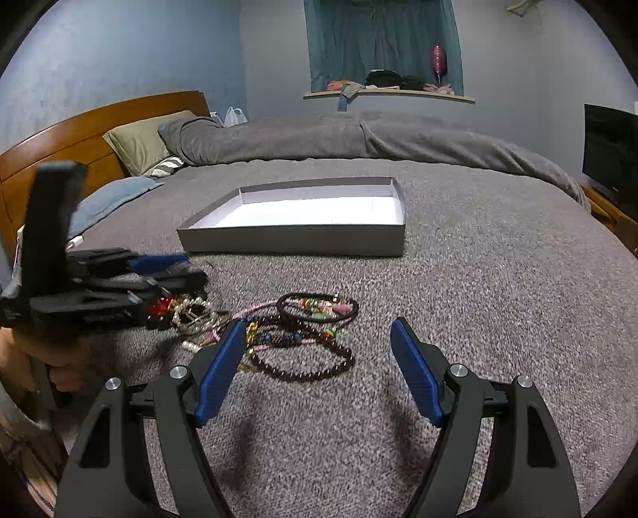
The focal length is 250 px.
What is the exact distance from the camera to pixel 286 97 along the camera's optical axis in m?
2.046

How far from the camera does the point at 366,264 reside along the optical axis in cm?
24.0

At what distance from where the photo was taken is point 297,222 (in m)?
0.350

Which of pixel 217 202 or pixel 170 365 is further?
pixel 217 202

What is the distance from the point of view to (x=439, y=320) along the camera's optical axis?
163 mm

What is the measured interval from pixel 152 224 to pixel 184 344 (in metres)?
0.424

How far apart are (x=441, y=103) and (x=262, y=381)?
94.85 inches

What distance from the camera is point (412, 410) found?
114 mm

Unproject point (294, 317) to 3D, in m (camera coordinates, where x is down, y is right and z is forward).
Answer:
(0.041, -0.016, 0.175)

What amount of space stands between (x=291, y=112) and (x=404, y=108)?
3.609 feet

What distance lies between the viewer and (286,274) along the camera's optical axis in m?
0.238

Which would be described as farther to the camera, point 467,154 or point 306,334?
point 467,154

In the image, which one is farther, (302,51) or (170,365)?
(302,51)

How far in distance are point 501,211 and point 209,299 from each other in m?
0.439

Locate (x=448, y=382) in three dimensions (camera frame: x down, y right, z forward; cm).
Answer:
(4.1, 4.5, 6.7)

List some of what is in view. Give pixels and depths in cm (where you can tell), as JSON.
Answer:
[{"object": "rumpled duvet", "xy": [359, 139], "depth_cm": 71.5}, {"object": "bed", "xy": [498, 299], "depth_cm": 16.7}, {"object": "dark bead bracelet", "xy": [306, 354]}, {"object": "wooden headboard", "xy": [60, 136]}, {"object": "dark screen", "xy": [610, 147]}]

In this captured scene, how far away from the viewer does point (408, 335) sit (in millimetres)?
98

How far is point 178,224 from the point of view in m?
0.429
